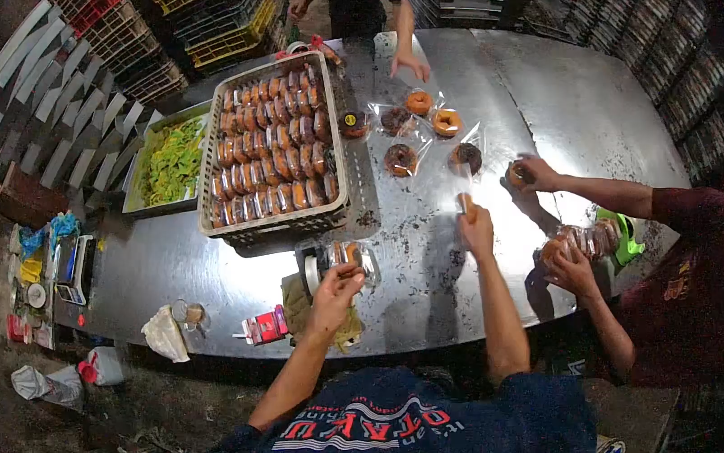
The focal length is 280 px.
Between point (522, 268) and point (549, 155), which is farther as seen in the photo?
point (549, 155)

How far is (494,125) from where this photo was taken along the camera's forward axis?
792 millimetres

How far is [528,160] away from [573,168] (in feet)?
0.77

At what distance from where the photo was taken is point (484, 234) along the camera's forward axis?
0.55 metres

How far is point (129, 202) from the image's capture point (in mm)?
798

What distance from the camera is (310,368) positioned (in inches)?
15.59

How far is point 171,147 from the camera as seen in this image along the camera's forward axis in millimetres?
838

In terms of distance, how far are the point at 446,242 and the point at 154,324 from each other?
0.93 m

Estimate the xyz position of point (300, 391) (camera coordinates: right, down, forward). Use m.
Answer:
(-0.096, 0.271, 0.388)

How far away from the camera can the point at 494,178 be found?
0.72m

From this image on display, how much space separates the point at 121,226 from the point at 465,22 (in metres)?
1.82

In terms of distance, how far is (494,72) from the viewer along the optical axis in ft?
2.81

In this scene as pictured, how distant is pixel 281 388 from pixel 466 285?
0.49 m

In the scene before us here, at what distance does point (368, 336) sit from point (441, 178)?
1.507 feet

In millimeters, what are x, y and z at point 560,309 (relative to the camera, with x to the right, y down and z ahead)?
(552, 224, 595)

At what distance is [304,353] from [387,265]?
348 mm

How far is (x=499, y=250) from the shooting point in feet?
2.19

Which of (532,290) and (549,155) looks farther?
(549,155)

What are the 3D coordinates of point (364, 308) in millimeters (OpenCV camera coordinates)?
(9, 200, 664)

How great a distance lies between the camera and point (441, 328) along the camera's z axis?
0.62 metres

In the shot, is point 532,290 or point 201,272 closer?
point 532,290
